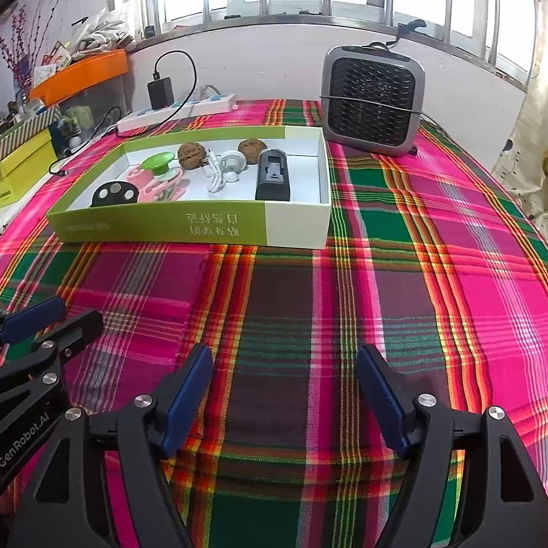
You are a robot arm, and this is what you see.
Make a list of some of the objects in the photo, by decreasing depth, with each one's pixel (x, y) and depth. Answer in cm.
- white power strip: [217, 104], 38.2 cm
- black power adapter: [160, 90], 36.3 cm
- gray space heater: [372, 95], 21.5 cm
- pink plastic toy: [138, 177], 21.4 cm
- white cable: [216, 184], 20.8 cm
- green plastic toy: [158, 163], 19.5 cm
- black battery charger: [273, 181], 18.2 cm
- black dotted object: [116, 190], 18.1 cm
- pink plastic toy: [152, 191], 17.8 cm
- green and white box: [232, 215], 14.8 cm

